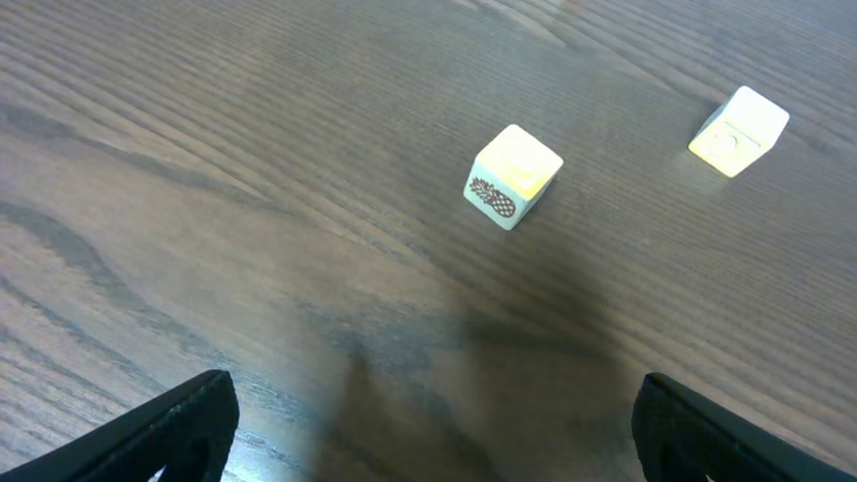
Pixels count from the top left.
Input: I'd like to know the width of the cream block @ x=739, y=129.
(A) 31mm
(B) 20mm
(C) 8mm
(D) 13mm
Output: (A) 31mm
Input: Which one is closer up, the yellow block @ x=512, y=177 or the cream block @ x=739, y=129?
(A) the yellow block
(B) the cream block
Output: (A) the yellow block
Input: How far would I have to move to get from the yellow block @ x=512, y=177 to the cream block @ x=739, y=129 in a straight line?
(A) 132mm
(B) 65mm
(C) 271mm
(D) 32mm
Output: (A) 132mm
